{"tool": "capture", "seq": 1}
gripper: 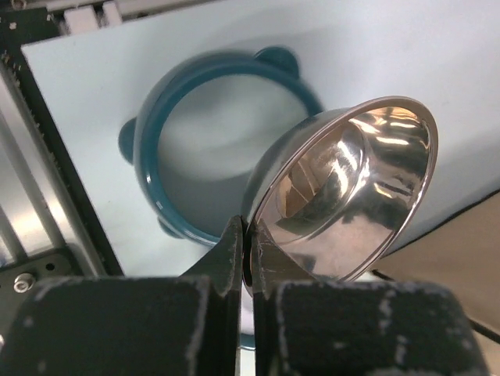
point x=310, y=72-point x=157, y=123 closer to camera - point x=157, y=123
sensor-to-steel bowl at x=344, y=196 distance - 0.186 m
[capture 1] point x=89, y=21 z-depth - 0.229 m
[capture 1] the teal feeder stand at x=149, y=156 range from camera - 0.203 m
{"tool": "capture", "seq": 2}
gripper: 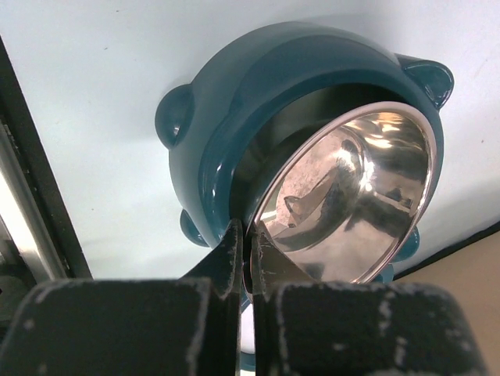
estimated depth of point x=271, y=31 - 0.162 m
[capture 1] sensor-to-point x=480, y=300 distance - 0.251 m
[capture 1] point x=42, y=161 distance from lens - 0.234 m
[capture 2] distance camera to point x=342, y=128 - 0.168 m
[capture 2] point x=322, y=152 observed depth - 0.175 m
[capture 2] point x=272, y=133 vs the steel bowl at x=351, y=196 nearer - point x=272, y=133
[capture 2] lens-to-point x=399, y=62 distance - 0.142 m
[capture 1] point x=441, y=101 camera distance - 0.326 m
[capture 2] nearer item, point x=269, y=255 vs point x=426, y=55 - point x=269, y=255
